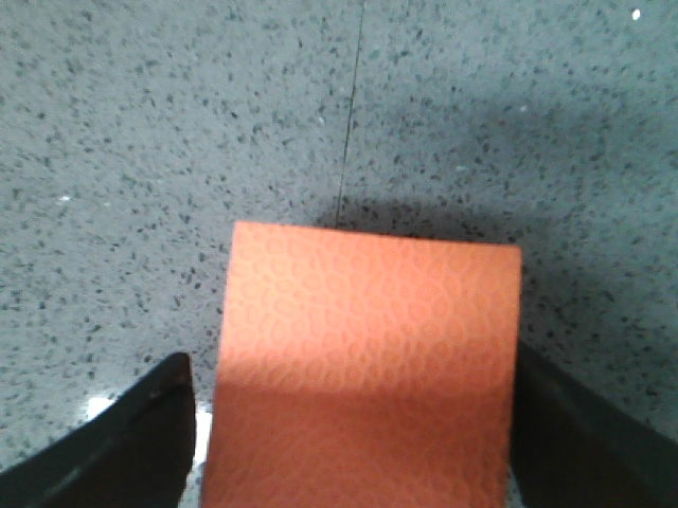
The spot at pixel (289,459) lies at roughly 9.6cm from the camera.
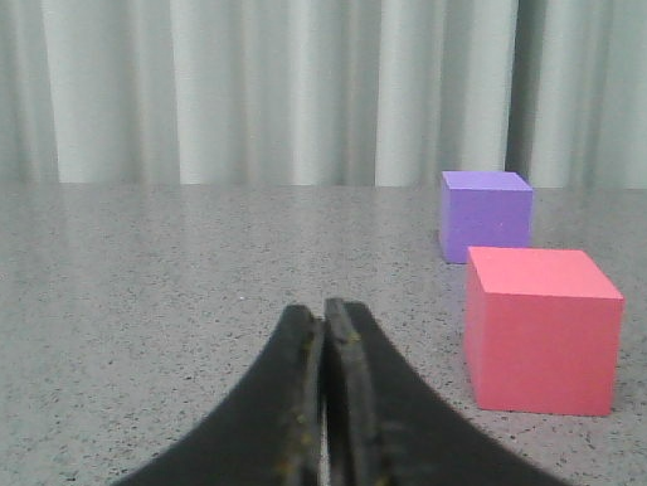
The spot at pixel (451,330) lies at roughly 37.9cm from the camera.
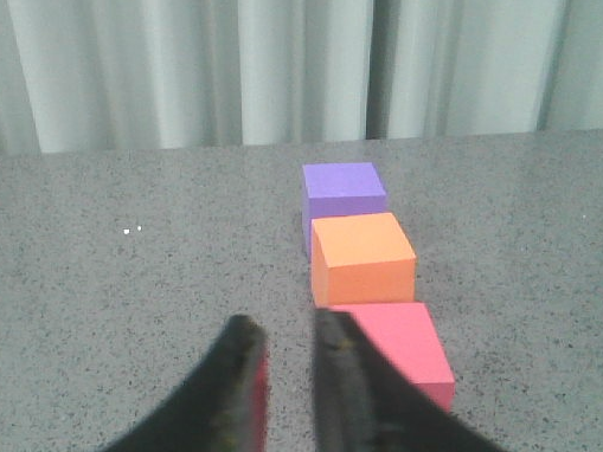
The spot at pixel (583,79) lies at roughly 72.8cm from the camera.
